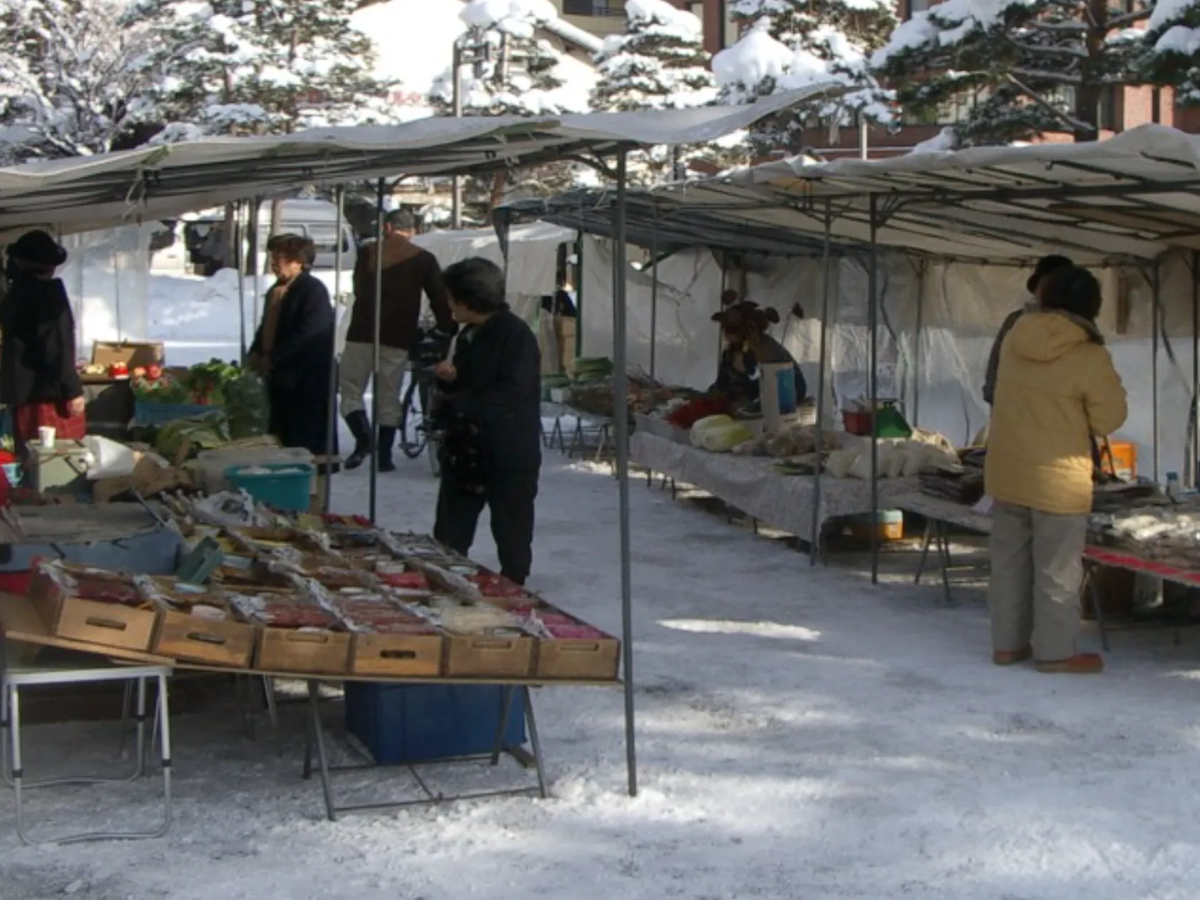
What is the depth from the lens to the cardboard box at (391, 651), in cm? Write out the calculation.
Edges: (351, 653), (442, 656)
Physical span across the view ≈ 25.6 cm
Apparent span = √((442 - 351)² + (656 - 653)²) = 91 px
Focal length ≈ 1660 px
Distance = focal length × physical span / apparent span = 1660 × 25.6 / 91 = 467.0 cm
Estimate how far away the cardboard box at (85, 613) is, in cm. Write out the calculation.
Edges: (28, 597), (157, 617)
Physical span across the view ≈ 35.6 cm
Apparent span = √((157 - 28)² + (617 - 597)²) = 131 px
Distance = focal length × physical span / apparent span = 1660 × 35.6 / 131 = 451.1 cm
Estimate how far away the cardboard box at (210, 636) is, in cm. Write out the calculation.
Edges: (156, 628), (254, 644)
Physical span across the view ≈ 27.8 cm
Apparent span = √((254 - 156)² + (644 - 628)²) = 99 px
Distance = focal length × physical span / apparent span = 1660 × 27.8 / 99 = 466.1 cm
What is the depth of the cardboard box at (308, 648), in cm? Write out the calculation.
Edges: (256, 649), (349, 651)
Physical span across the view ≈ 26.1 cm
Apparent span = √((349 - 256)² + (651 - 649)²) = 93 px
Distance = focal length × physical span / apparent span = 1660 × 26.1 / 93 = 465.9 cm
